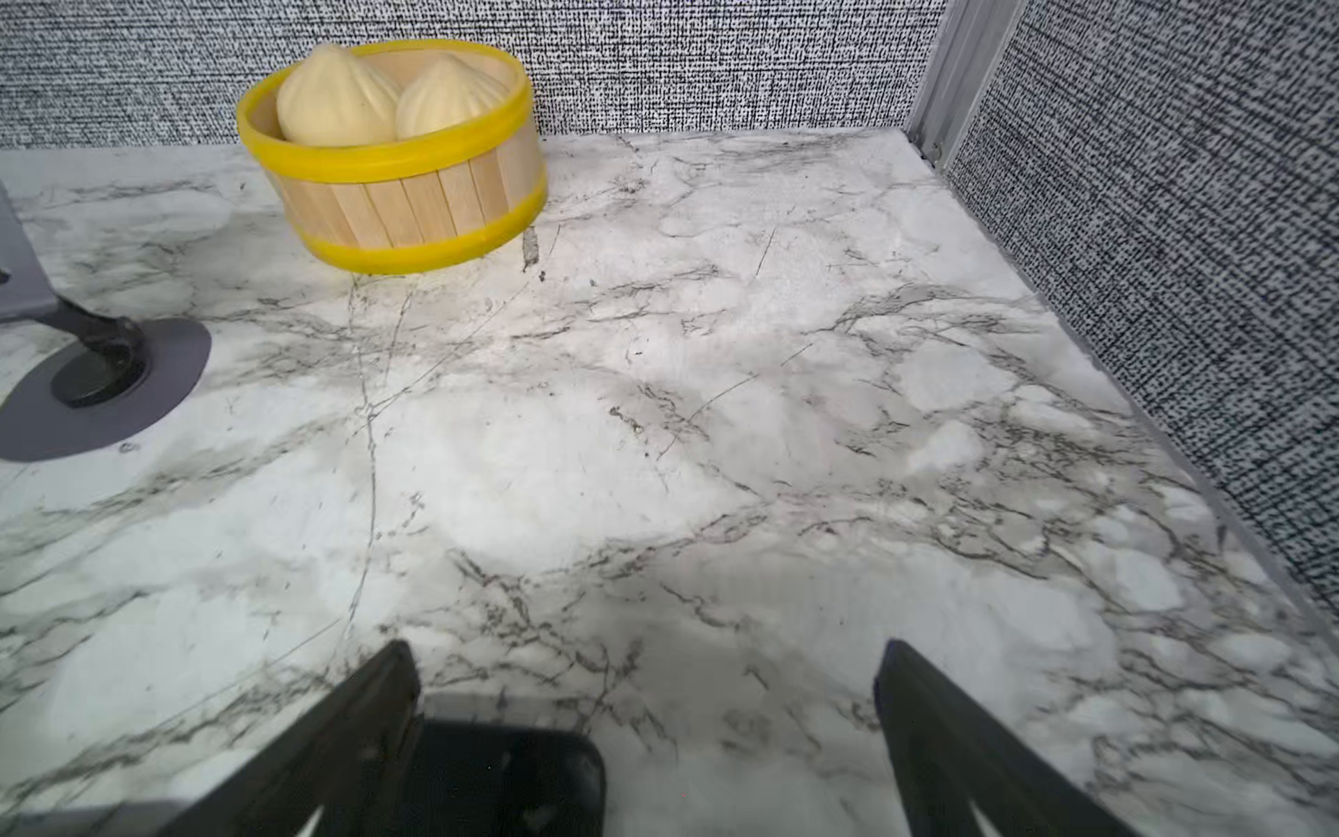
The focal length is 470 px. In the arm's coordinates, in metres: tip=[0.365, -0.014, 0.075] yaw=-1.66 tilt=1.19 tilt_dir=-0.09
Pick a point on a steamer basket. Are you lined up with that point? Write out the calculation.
Steamer basket: at (411, 204)
Where the gripper would land, going straight down: (653, 730)
Offset right in the image ~ -0.133 m
Offset up in the image ~ 0.217 m
Image right, in the arm's axes = (cos(yaw), sin(yaw)) = (cos(-1.66), sin(-1.66)) = (-0.089, -0.996)
Image up, in the arm's axes = (-sin(yaw), cos(yaw)) = (0.996, -0.089)
Move = offset right * image right + offset up * image up = -0.133 * (-0.089, -0.996) + 0.217 * (0.996, -0.089) = (0.228, 0.113) m
New position = tip + move = (0.365, -0.014) + (0.228, 0.113) = (0.593, 0.099) m
Length of the move = sqrt(0.228**2 + 0.113**2) = 0.254 m
Lined up (within 0.02 m)? 0.254 >= 0.02, so no
